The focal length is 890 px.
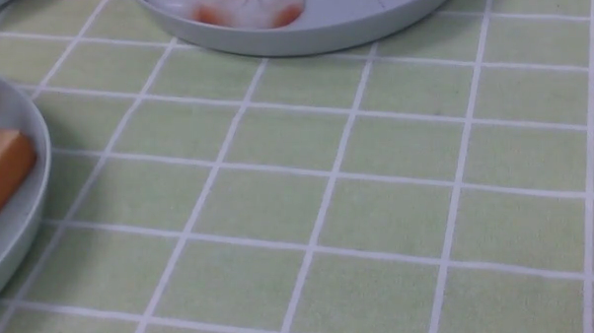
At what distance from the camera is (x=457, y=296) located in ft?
0.985

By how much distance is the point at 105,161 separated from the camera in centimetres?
37.4

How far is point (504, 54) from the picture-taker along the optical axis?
1.310 feet

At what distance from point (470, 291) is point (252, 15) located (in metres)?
0.190

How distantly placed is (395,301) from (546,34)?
0.171 m

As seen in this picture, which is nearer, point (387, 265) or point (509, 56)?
point (387, 265)

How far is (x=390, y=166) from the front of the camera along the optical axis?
353 millimetres

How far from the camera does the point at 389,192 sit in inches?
13.42

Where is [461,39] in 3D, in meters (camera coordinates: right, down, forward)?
(0.076, -0.059, 0.412)

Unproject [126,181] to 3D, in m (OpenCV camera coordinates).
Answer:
(-0.068, 0.006, 0.362)

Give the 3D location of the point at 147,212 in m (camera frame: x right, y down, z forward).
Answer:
(-0.058, 0.018, 0.348)

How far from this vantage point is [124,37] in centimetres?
44.2

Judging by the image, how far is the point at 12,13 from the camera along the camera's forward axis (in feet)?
1.544

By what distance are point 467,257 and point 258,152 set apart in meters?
0.101

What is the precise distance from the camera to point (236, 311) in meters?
0.306

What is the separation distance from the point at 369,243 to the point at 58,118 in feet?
0.521

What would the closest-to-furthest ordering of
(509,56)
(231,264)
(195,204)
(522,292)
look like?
(522,292), (231,264), (195,204), (509,56)

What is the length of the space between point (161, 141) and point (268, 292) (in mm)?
100

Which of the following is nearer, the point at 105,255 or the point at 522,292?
the point at 522,292

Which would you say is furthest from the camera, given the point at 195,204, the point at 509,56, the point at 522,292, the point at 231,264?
the point at 509,56

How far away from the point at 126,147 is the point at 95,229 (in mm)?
48

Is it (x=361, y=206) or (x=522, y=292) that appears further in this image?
(x=361, y=206)

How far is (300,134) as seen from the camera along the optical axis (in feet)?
1.226
